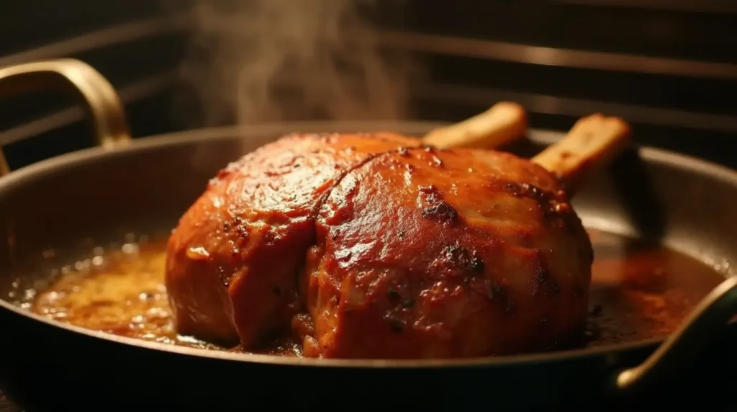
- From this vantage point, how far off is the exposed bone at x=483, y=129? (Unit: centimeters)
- 59.9 cm
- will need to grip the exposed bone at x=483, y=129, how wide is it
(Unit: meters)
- 0.017 m
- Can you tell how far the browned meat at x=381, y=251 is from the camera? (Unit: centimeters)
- 43.1 cm
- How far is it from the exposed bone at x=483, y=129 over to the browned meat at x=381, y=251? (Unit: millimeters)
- 183 mm
